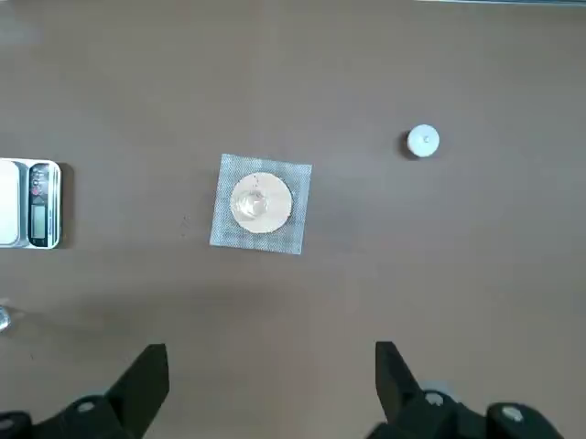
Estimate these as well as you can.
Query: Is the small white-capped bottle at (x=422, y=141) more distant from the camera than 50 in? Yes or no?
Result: No
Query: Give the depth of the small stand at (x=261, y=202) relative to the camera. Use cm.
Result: 48.0 cm
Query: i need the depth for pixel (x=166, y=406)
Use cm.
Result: 62.4 cm
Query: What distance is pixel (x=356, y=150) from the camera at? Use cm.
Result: 60.5 cm
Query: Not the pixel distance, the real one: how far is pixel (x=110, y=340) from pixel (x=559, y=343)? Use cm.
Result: 79.3 cm
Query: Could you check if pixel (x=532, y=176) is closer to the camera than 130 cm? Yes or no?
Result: Yes
